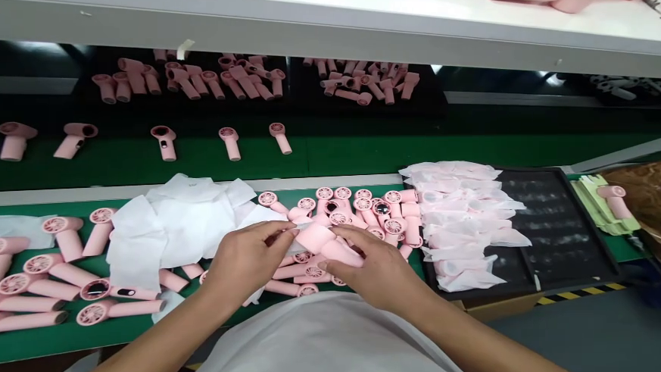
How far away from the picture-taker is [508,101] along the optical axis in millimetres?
866

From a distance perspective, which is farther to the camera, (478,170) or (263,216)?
(478,170)

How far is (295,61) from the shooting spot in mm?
769

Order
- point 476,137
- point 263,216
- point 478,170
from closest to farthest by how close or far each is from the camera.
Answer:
point 263,216 → point 478,170 → point 476,137

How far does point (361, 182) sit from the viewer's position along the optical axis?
2.143 feet

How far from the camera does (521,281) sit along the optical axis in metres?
0.62

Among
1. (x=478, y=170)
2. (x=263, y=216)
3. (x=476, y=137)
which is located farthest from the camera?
(x=476, y=137)

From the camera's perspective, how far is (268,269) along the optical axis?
280mm

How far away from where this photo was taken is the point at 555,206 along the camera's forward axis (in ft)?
2.39

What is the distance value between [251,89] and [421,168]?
0.59m

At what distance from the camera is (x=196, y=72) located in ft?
2.17

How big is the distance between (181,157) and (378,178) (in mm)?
530

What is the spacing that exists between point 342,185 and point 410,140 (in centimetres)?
30.0

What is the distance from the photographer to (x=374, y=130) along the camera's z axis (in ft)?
2.36

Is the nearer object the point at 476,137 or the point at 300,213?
the point at 300,213

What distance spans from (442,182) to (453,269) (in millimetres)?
278

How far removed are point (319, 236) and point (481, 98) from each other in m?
0.98

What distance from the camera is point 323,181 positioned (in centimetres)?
63.8

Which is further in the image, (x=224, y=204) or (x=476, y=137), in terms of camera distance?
(x=476, y=137)

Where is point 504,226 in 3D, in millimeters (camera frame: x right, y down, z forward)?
(473, 145, 637)

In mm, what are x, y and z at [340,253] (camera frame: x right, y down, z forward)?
(14, 110, 315)

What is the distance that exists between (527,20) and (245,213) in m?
0.57

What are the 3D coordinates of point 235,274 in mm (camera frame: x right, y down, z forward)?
(-96, 118, 263)
